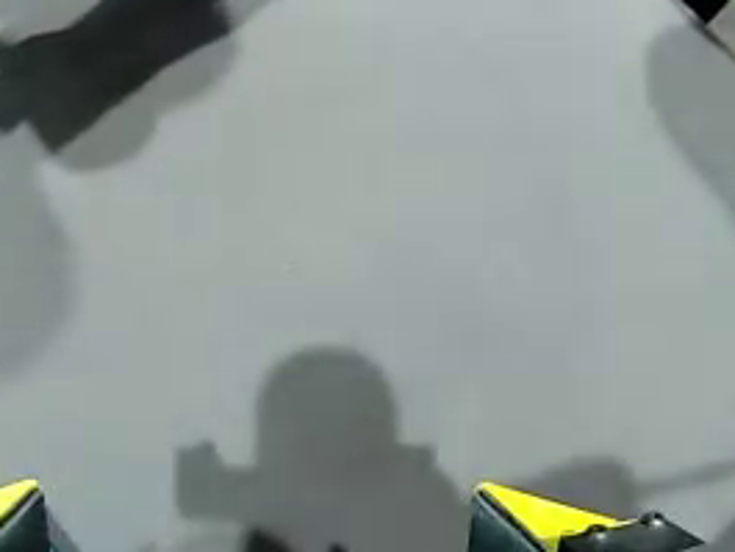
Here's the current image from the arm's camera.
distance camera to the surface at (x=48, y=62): 329 mm
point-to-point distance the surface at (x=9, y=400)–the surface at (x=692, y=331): 409 mm
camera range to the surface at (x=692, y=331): 338 mm
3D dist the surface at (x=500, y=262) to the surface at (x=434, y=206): 49 mm
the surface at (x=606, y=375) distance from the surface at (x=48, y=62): 401 mm
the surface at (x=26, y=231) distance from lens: 296 mm
